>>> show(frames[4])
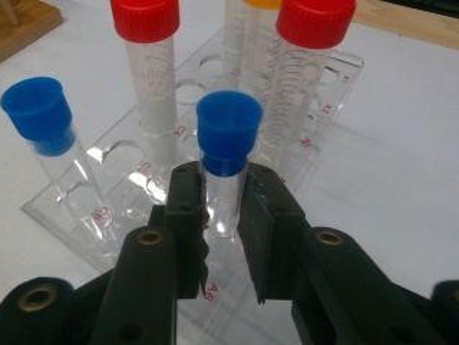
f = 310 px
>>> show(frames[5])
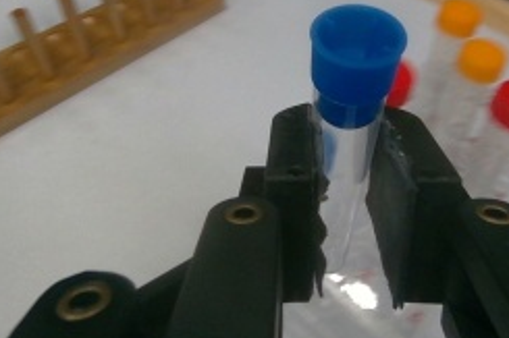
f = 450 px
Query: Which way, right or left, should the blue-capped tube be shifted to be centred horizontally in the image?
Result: Left.
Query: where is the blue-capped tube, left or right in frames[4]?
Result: Left.
